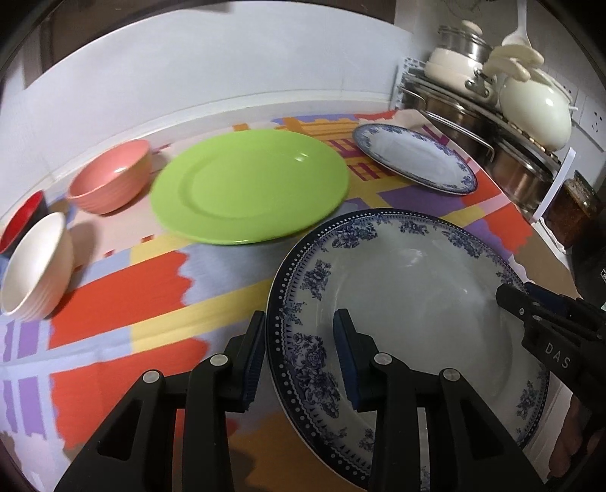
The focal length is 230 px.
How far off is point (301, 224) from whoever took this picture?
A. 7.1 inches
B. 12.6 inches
A
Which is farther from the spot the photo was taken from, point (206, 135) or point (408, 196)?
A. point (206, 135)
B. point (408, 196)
A
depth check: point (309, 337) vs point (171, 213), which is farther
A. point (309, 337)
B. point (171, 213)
B
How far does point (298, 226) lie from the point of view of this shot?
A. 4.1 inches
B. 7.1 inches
B
